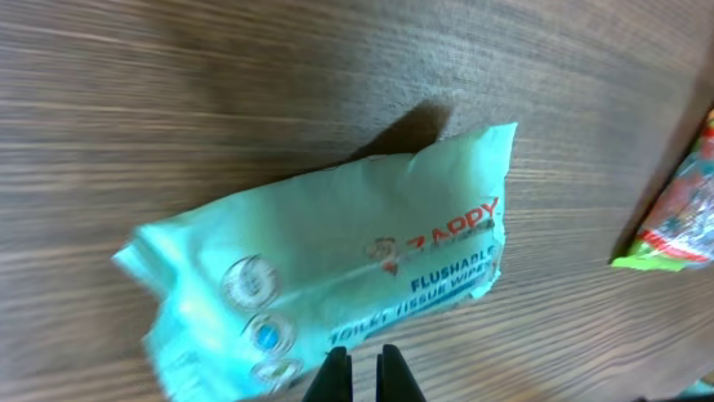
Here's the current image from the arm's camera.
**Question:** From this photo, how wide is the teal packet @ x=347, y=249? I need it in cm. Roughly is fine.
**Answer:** Roughly 5 cm

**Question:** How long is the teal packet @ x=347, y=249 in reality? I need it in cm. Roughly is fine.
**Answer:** Roughly 11 cm

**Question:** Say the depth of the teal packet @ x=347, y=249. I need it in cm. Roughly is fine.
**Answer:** Roughly 12 cm

